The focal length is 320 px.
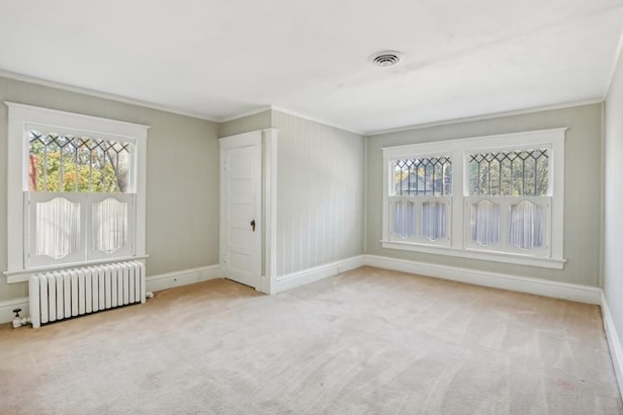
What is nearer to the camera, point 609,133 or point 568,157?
point 609,133

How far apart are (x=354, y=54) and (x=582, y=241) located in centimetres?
374

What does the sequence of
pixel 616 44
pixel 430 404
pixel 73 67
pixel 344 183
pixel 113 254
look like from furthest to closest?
pixel 344 183
pixel 113 254
pixel 73 67
pixel 616 44
pixel 430 404

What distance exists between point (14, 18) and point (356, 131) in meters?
4.60

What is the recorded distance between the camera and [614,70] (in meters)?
2.97

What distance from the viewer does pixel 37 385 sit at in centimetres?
223

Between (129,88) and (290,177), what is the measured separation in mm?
2223

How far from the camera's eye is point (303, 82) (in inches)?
134

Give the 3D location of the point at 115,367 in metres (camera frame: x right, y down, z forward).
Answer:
(-1.48, 1.21, 2.45)

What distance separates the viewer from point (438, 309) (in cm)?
378

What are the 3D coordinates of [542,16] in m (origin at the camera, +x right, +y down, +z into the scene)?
(1.52, -1.26, 2.14)

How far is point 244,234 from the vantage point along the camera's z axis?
4.74 m

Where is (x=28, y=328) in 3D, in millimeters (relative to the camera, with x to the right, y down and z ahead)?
(-2752, 1175, 3143)

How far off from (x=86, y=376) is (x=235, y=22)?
8.95ft

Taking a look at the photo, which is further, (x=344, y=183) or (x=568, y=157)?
(x=344, y=183)

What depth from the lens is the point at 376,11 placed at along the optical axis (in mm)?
2085

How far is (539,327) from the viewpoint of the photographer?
129 inches

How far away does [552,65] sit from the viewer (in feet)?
9.63

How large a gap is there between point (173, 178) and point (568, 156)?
526cm

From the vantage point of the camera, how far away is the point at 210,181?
502cm

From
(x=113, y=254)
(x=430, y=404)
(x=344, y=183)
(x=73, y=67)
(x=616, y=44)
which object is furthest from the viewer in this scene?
(x=344, y=183)

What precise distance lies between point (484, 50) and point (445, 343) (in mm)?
2513

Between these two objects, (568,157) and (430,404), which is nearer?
(430,404)
